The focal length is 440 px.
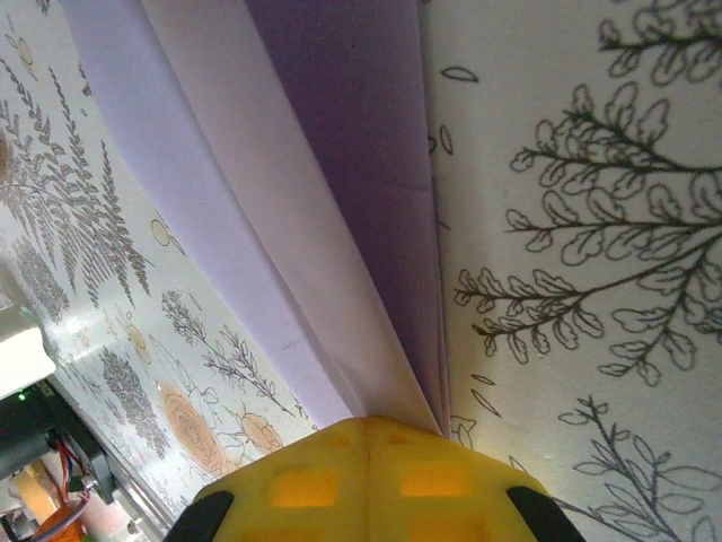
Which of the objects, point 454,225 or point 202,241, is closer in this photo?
point 454,225

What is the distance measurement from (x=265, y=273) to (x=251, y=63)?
0.042 metres

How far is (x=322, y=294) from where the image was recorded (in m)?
0.086

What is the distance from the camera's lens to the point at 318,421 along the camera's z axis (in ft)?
0.345

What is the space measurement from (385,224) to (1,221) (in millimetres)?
269

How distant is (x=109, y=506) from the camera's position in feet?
1.372

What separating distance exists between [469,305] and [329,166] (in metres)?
0.032

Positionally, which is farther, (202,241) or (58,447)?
(58,447)

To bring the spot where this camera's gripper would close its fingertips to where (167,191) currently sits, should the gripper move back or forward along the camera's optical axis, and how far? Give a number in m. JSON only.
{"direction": "forward", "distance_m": 0.018}

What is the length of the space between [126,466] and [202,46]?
0.297 m

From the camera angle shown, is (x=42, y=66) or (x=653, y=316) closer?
(x=653, y=316)

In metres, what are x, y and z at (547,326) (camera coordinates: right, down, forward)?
(0.025, 0.008, 0.059)

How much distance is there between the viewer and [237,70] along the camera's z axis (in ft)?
0.259

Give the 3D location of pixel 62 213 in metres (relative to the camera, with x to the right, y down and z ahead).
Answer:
(-0.118, -0.022, 0.170)

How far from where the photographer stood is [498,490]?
2.42 inches

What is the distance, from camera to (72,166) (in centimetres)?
14.5

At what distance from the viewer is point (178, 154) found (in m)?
0.102

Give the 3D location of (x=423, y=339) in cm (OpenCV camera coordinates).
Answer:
(1.0, 1.1, 7.4)

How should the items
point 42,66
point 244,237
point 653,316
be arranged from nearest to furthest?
point 653,316
point 244,237
point 42,66

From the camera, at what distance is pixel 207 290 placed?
11.7 centimetres

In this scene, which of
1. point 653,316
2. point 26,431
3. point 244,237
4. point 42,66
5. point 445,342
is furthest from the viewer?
point 26,431

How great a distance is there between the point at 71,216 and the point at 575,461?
18.0 centimetres

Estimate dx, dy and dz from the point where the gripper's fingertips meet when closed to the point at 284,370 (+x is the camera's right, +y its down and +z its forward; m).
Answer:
(-0.020, -0.011, 0.013)

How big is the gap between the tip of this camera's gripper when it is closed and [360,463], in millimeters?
23

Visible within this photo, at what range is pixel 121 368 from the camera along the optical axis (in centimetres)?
20.4

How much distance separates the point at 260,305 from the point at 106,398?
7.78 inches

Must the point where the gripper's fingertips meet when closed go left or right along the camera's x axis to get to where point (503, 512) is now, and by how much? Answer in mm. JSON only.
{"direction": "right", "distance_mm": 17}
